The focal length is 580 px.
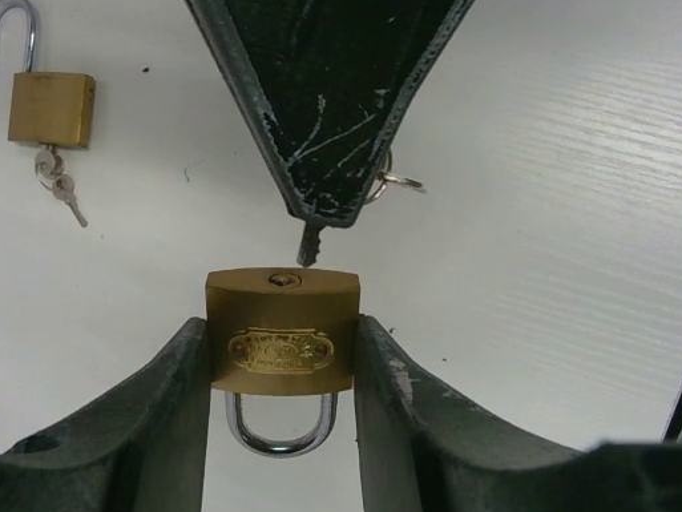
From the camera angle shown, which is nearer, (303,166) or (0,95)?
(303,166)

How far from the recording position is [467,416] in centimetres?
8.7

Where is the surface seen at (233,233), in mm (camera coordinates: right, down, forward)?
(-70, -15, 368)

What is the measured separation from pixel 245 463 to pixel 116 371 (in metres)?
0.11

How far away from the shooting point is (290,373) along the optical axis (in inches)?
5.59

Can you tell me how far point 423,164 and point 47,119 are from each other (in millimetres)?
264

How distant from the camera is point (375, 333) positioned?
0.13 metres

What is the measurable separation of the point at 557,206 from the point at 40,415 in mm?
389

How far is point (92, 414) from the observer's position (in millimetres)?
84

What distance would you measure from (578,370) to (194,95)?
0.931 ft

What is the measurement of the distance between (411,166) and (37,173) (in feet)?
0.91

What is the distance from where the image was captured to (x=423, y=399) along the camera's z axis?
9.3cm

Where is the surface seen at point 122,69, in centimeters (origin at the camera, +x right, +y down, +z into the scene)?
(-15.3, -13.0, 38.8)

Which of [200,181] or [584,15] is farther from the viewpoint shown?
[200,181]

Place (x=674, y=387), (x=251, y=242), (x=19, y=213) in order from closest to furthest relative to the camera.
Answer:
(x=674, y=387) → (x=251, y=242) → (x=19, y=213)

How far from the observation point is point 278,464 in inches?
14.39

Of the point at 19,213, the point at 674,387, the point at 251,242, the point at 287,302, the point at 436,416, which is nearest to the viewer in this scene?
the point at 436,416

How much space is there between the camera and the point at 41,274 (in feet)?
1.36

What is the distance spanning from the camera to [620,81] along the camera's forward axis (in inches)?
11.94

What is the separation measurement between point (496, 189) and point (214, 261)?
0.18 meters

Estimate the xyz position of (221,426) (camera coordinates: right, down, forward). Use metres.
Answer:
(-0.080, 0.113, 0.377)

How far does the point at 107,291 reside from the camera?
39.8cm

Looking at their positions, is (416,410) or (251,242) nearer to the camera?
(416,410)
